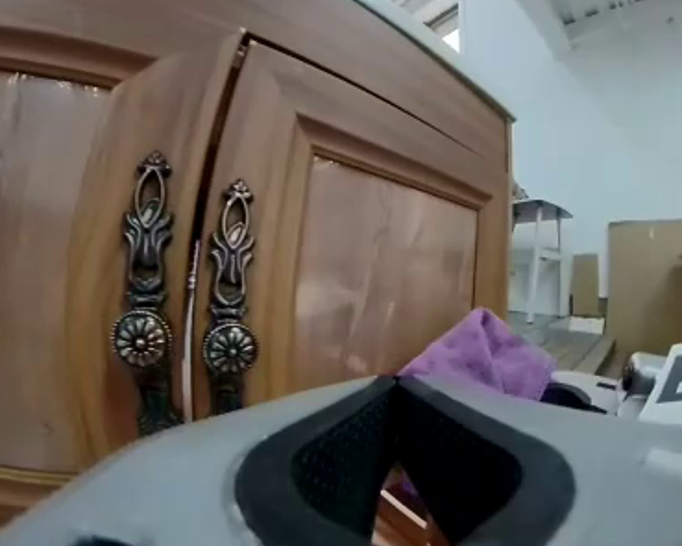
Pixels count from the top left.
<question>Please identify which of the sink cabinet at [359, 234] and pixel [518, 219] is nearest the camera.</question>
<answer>The sink cabinet at [359, 234].</answer>
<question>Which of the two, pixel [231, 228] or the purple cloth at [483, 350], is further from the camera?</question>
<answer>The purple cloth at [483, 350].</answer>
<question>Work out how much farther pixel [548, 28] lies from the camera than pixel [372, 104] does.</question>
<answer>About 124.3 cm.</answer>
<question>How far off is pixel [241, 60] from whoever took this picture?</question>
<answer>About 12.0 cm.</answer>
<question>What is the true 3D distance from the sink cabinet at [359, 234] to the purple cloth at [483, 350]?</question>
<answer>About 11.1 cm.</answer>
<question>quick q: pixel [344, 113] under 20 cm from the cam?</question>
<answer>Yes.</answer>
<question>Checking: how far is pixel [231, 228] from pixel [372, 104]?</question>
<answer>About 11.9 cm.</answer>
